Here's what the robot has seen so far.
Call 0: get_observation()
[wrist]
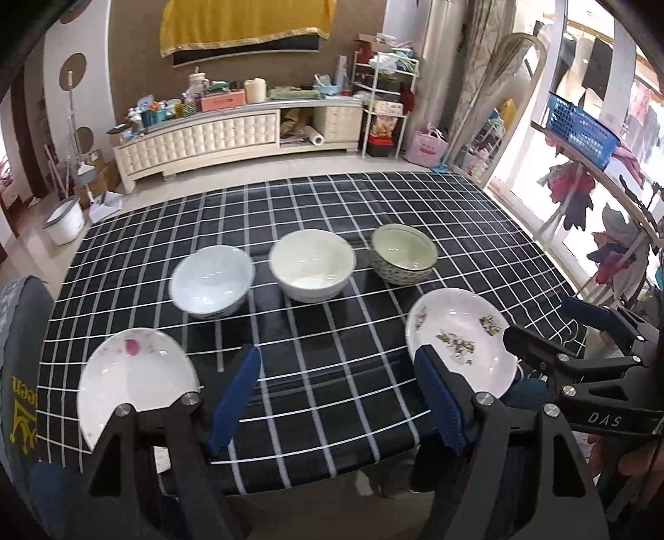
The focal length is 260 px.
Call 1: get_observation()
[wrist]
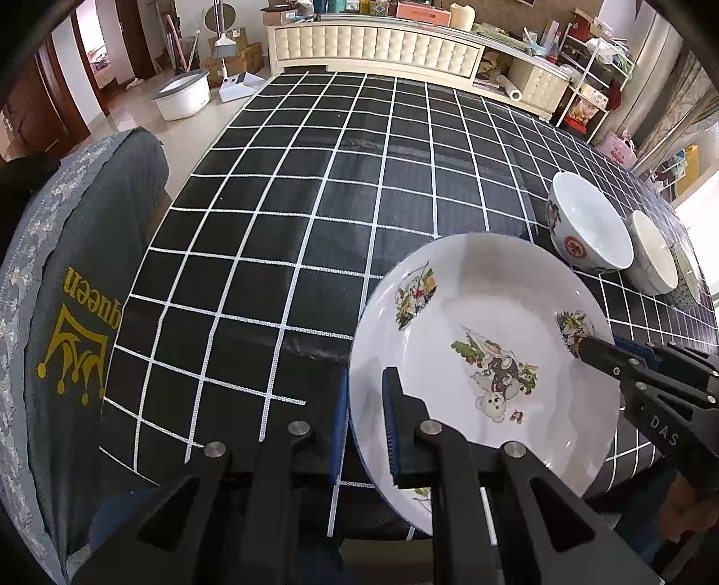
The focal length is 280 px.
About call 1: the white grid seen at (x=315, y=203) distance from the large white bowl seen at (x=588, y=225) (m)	0.289
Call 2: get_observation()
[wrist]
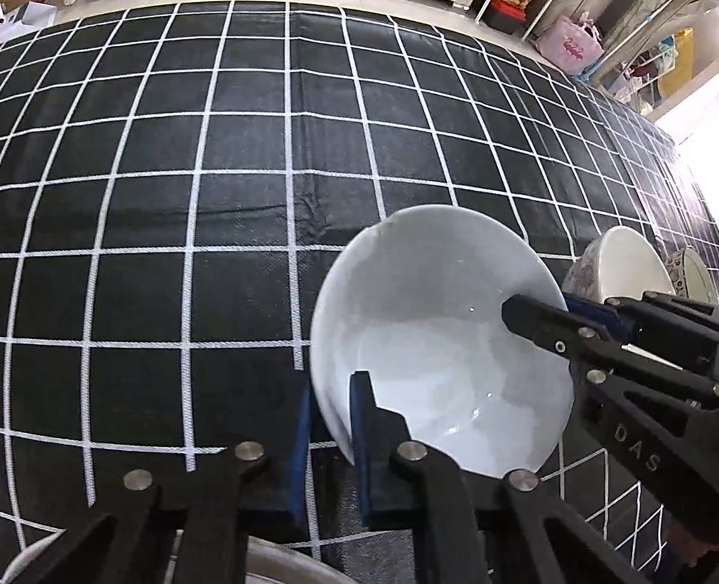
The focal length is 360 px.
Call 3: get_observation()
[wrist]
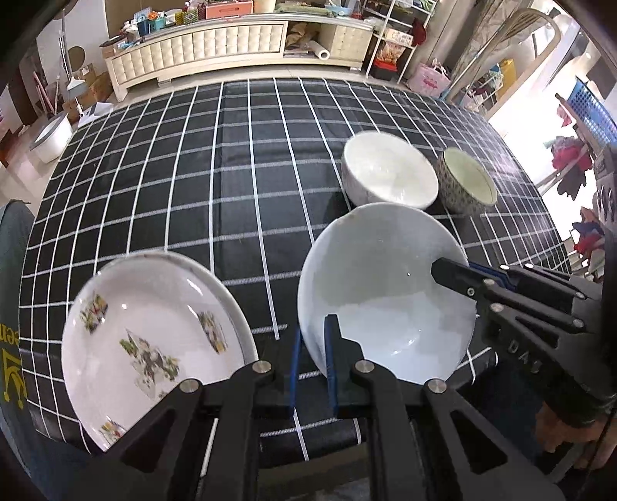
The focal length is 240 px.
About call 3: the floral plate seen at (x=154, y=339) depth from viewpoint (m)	0.154
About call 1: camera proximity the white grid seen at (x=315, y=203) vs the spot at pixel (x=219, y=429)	spot at pixel (x=219, y=429)
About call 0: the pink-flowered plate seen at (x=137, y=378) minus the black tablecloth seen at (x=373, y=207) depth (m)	-0.305
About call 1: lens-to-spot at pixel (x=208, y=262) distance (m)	0.194
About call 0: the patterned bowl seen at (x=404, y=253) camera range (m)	0.417
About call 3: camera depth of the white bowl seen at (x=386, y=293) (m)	0.159
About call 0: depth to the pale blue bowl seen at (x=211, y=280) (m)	0.334
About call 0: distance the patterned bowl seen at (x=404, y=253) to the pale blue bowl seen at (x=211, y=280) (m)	0.307
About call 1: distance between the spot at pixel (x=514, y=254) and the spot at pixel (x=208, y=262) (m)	0.225
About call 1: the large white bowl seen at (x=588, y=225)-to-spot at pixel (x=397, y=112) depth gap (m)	0.079
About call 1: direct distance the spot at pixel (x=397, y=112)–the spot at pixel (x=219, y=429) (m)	0.387
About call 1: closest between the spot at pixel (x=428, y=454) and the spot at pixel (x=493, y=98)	spot at pixel (x=428, y=454)
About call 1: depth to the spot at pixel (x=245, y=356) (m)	0.169
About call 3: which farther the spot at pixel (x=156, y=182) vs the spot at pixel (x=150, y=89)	spot at pixel (x=150, y=89)
